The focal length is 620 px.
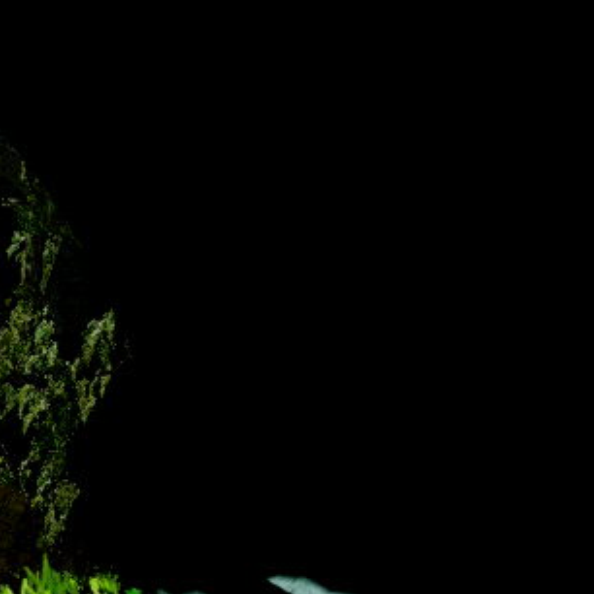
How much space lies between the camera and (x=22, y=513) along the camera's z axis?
16.8 feet

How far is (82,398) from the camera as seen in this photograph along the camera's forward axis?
5026mm

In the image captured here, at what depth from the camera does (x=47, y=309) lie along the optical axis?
5.79m

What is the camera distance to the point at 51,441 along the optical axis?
5062 millimetres

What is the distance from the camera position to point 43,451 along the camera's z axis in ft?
17.5
